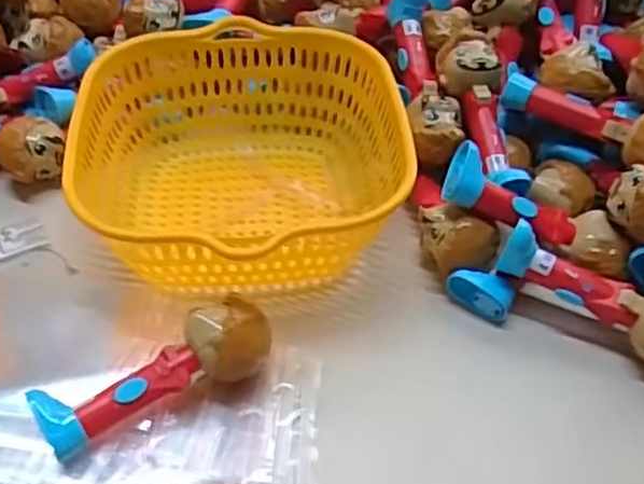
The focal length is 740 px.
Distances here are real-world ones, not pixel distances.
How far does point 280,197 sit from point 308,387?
14.8cm

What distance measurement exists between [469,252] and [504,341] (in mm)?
56

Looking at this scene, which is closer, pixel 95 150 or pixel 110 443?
pixel 110 443

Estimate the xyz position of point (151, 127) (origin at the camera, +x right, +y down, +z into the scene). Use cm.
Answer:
(-12.0, -8.0, 52.3)

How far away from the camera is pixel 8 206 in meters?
0.496

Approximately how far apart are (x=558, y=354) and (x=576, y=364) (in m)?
0.012

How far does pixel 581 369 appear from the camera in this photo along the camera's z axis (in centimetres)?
42.9

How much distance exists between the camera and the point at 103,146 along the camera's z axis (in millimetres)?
466

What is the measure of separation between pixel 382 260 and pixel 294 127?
13.2 centimetres

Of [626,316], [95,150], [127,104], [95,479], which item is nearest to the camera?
[95,479]

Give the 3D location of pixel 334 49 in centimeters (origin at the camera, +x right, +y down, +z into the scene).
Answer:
(0.8, -13.2, 50.6)

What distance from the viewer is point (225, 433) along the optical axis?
1.264 feet

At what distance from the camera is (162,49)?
19.79 inches

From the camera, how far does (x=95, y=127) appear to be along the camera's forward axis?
1.503 ft

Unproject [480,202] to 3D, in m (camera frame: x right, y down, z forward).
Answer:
(0.093, -0.023, 0.435)

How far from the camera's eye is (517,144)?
48.3 centimetres

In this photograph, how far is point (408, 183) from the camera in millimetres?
404

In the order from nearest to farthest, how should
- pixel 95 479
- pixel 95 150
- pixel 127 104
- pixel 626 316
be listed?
pixel 95 479 < pixel 626 316 < pixel 95 150 < pixel 127 104

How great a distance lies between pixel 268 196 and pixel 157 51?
0.124 m

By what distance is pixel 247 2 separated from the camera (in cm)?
56.3

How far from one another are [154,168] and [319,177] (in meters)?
0.115

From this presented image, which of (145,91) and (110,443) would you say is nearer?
(110,443)

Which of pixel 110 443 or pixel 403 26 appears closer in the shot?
pixel 110 443
